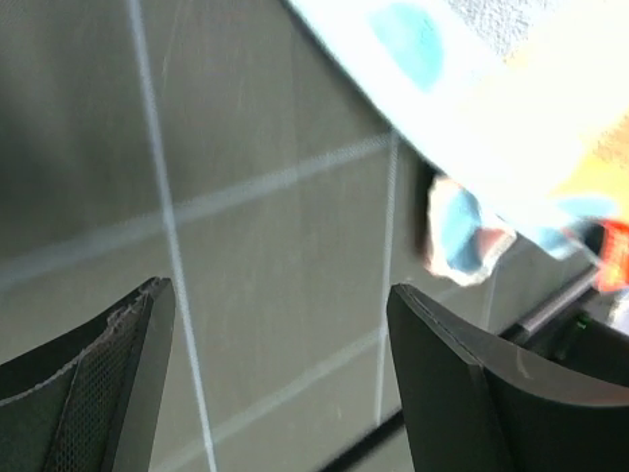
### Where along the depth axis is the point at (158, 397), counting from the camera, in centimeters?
Estimated at 13.1 cm.

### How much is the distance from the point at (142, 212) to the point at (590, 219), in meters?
Roughly 0.207 m.

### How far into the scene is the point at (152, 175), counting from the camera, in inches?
Depth: 6.4 in.

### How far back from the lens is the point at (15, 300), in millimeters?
It's 148 mm away.

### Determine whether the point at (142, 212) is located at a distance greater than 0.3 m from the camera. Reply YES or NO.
NO

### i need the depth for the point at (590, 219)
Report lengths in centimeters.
The camera is 25.6 cm from the point at (590, 219).

